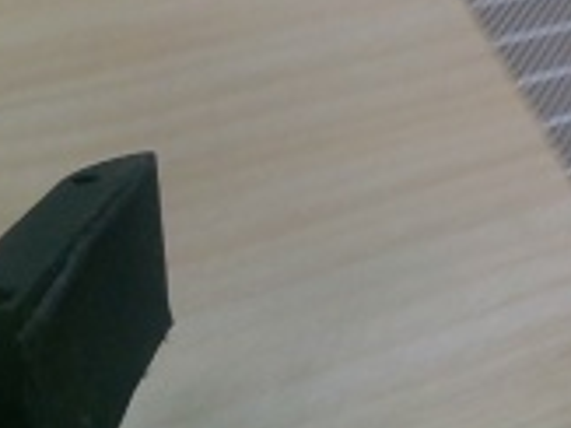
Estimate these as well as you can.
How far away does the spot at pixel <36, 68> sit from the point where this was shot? 7.0 inches.
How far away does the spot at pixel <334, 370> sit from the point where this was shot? 5.8 inches.
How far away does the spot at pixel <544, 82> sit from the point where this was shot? 7.0 inches.
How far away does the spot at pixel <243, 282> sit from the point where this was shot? 6.1 inches.
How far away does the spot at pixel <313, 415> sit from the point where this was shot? 5.6 inches.
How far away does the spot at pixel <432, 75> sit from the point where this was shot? 7.0 inches.
